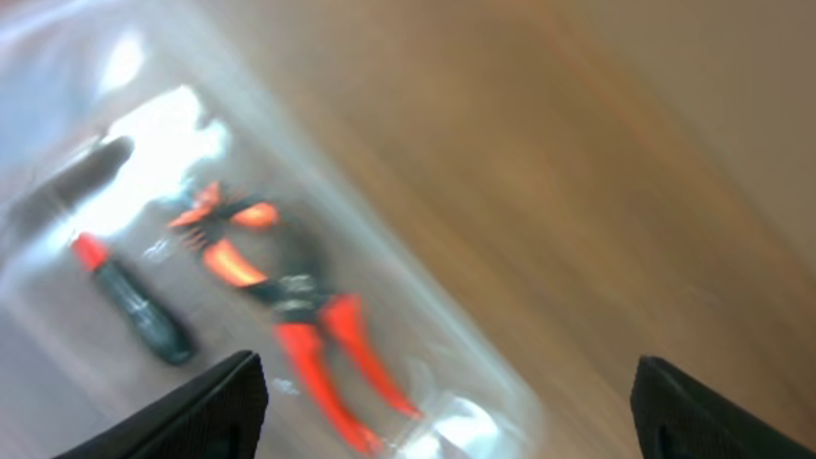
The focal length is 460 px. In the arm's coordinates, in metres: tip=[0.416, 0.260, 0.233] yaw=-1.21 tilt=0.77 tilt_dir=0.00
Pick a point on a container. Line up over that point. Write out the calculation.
Container: at (120, 68)
Going straight down, the gripper lands at: (335, 348)
Error right in the image ≈ -0.169 m
Error up in the image ≈ 0.196 m
Image right, in the arm's axes = (cos(yaw), sin(yaw)) = (cos(-1.21), sin(-1.21)) = (0.353, -0.936)
Image up, in the arm's axes = (-sin(yaw), cos(yaw)) = (0.936, 0.353)
Move = error right × image right + error up × image up = -0.169 × (0.353, -0.936) + 0.196 × (0.936, 0.353) = (0.124, 0.227) m
New position = tip + move = (0.416, 0.260) + (0.124, 0.227) = (0.540, 0.487) m
Length of the move = √(0.124² + 0.227²) = 0.259 m
Lined up before the move (within 0.02 m)? 0.259 ≥ 0.02, so no
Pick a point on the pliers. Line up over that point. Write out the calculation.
Pliers: at (312, 310)
Going straight down, the gripper lands at: (335, 348)
Error right in the image ≈ -0.018 m
Error up in the image ≈ 0.026 m
Image right, in the arm's axes = (cos(yaw), sin(yaw)) = (cos(-1.21), sin(-1.21)) = (0.353, -0.936)
Image up, in the arm's axes = (-sin(yaw), cos(yaw)) = (0.936, 0.353)
Move = error right × image right + error up × image up = -0.018 × (0.353, -0.936) + 0.026 × (0.936, 0.353) = (0.018, 0.026) m
New position = tip + move = (0.416, 0.260) + (0.018, 0.026) = (0.434, 0.286) m
Length of the move = √(0.018² + 0.026²) = 0.032 m
Lined up before the move (within 0.02 m)? 0.032 ≥ 0.02, so no
